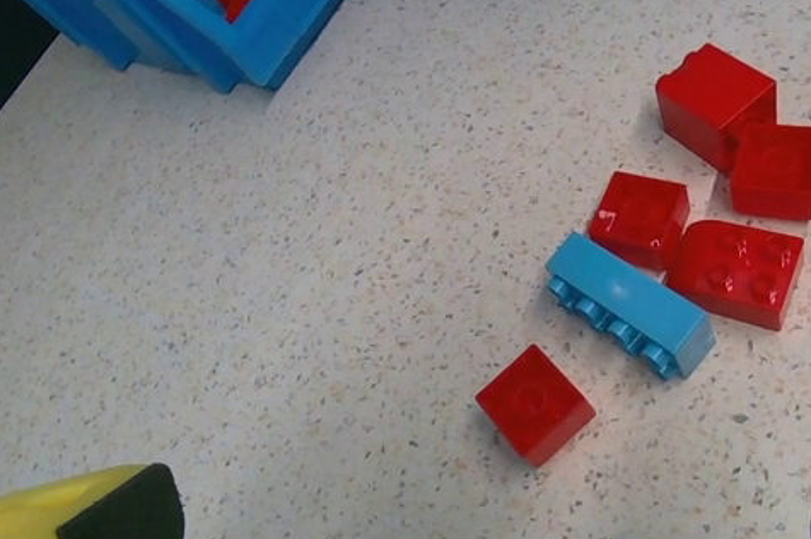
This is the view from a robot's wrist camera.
Should the gripper head right in the camera's view if it wants to get sideways closer to the red lego near (735,270)?
Answer:
yes
Should a person facing the camera turn left to look at the small square red plastic brick near (538,410)?
Answer:
yes
If this photo were turned upside down, which would then appear higher in it: the red lego near (735,270) or the small square red plastic brick near (538,410)?
Answer:
the small square red plastic brick
If a box is put right beside the red lego near (735,270) on its right-hand side in the picture, is it horizontally closer to the small square red plastic brick near (538,410) than the red lego near (735,270) is?
Answer:
no
